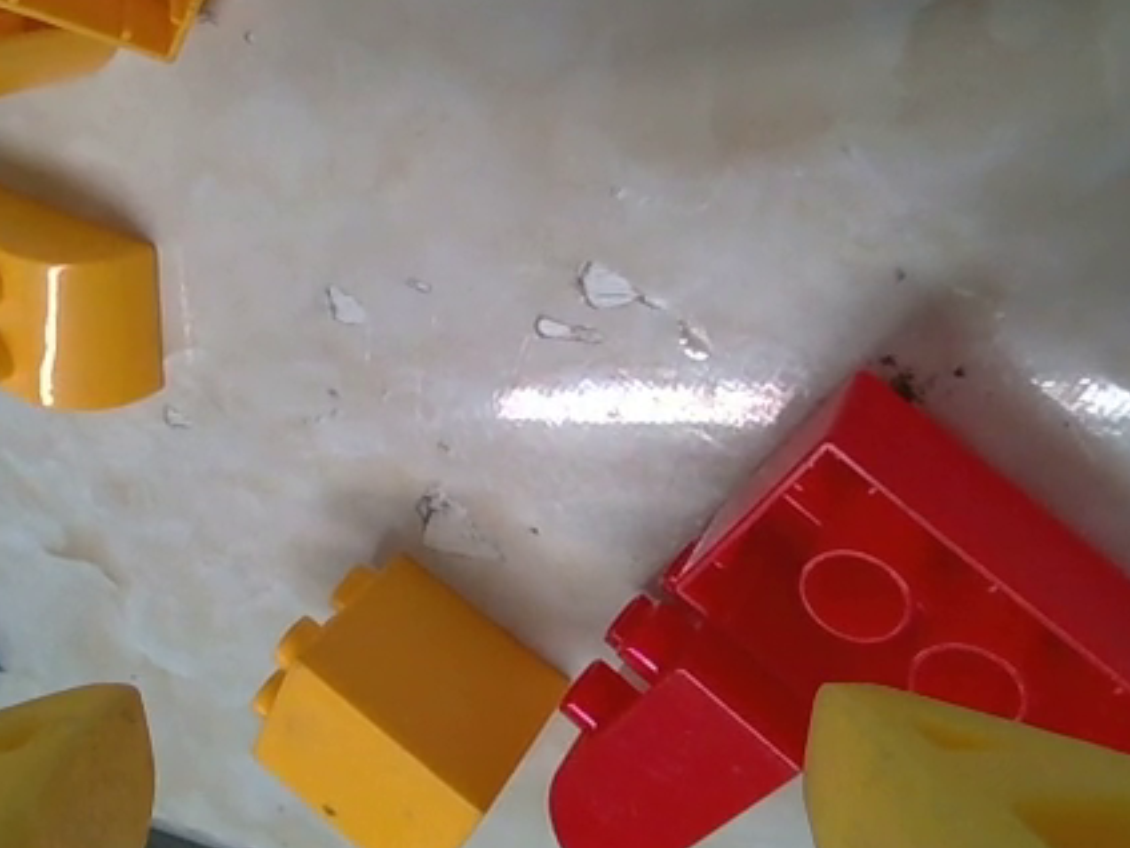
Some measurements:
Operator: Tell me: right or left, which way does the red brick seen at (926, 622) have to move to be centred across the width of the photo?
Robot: left
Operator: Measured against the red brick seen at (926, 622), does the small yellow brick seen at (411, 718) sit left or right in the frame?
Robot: left
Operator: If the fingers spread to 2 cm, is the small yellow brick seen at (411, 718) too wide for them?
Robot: yes
